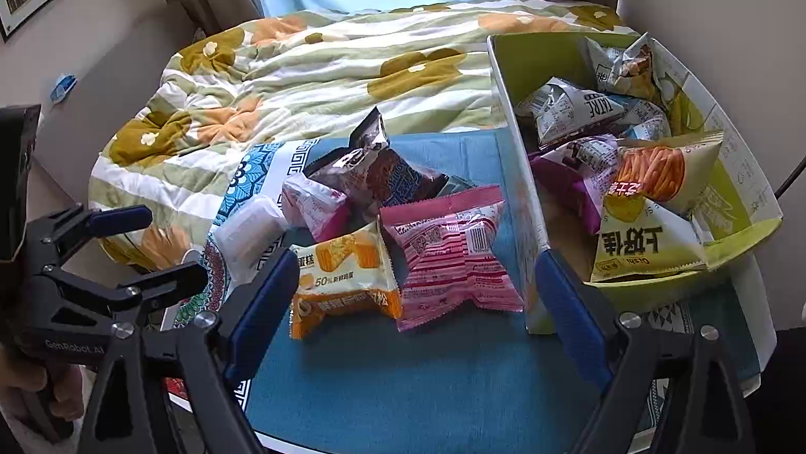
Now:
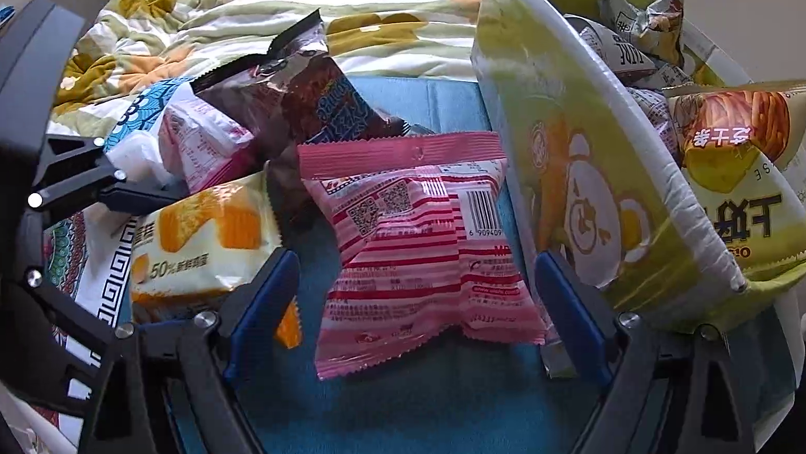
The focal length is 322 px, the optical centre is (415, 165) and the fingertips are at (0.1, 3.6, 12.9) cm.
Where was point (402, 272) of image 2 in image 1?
[438, 272]
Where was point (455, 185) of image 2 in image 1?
[464, 226]
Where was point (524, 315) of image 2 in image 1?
[508, 294]
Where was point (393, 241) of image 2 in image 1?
[433, 257]
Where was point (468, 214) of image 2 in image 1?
[470, 241]
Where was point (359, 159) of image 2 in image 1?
[414, 213]
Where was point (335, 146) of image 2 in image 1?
[401, 207]
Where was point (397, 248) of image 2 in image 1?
[435, 260]
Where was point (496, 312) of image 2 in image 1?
[491, 292]
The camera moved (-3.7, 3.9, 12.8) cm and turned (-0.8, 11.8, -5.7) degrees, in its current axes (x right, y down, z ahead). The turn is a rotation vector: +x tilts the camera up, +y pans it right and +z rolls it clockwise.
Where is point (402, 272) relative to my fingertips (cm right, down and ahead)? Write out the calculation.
Same point in image 1: (438, 272)
Lens distortion: small
Without the rotation = (438, 272) rotated by (0.8, -11.8, 5.7) degrees = (361, 267)
Parallax in x = 361 - 402 = -41 px
Pixels from centre = 361 - 415 = -54 px
Depth = (focal length · move right - pixels from centre · move ahead) / parallax = (322 · (-3.7) - (-54) · 12.8) / (-41) = (-1191.4 - (-691.2)) / (-41) = -500.2 / (-41) = 12.2 cm
Right of the camera = (x - centre x) · depth / focal length = (402 - 415) · 12.2 / 322 = -0.5 cm
Down from the camera = (y - centre y) · depth / focal length = (272 - 165) · 12.2 / 322 = 4.1 cm
Offset = (right, down, depth) - fingertips = (-0.5, 4.1, 12.2) - (0.1, 3.6, 12.9) = (-0.6, 0.5, -0.7) cm
Between the fingers? yes
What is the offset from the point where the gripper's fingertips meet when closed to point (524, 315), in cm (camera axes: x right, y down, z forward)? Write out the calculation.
Same point in image 1: (508, 294)
Lens distortion: noticeable, but triangulation still works here
Without the rotation = (508, 294) rotated by (0.8, -11.8, 5.7) degrees = (427, 290)
Parallax in x = 427 - 524 = -97 px
Pixels from centre = 427 - 415 = 12 px
Depth = (focal length · move right - pixels from centre · move ahead) / parallax = (322 · (-3.7) - 12 · 12.8) / (-97) = (-1191.4 - 153.6) / (-97) = -1345 / (-97) = 13.9 cm
Right of the camera ≈ 5.3 cm
Down from the camera ≈ 7.4 cm
Offset = (right, down, depth) - fingertips = (5.3, 7.4, 13.9) - (0.1, 3.6, 12.9) = (5.2, 3.8, 1.0) cm
Between the fingers? no
